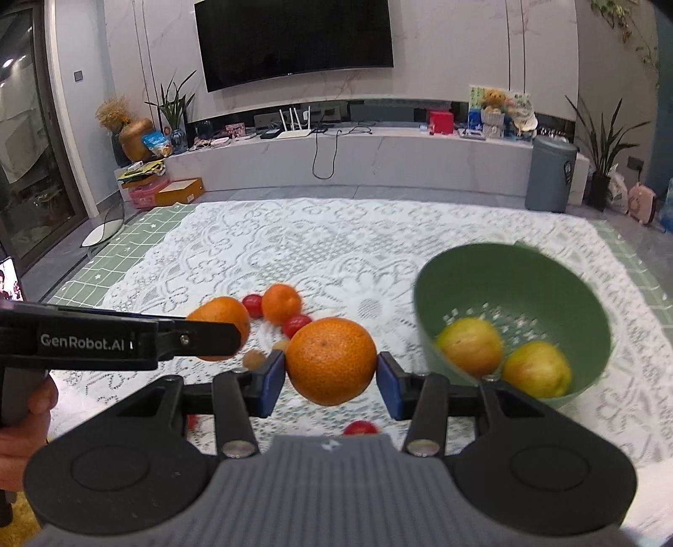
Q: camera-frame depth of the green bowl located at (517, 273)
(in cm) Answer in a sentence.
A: Seen from the camera, the green bowl located at (517, 273) lies at a depth of 31.4 cm.
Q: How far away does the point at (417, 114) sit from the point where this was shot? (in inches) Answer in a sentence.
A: Seen from the camera, the point at (417, 114) lies at a depth of 67.9 in.
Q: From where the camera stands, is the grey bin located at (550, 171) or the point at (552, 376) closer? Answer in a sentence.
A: Out of the grey bin located at (550, 171) and the point at (552, 376), closest to the camera is the point at (552, 376).
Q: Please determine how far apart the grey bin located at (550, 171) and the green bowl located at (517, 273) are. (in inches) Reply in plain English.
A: Straight-line distance, the grey bin located at (550, 171) to the green bowl located at (517, 273): 54.7 in.
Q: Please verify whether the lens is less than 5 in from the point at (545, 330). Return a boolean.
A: false
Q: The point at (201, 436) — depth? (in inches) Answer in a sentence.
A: The range from the camera to the point at (201, 436) is 10.1 in.
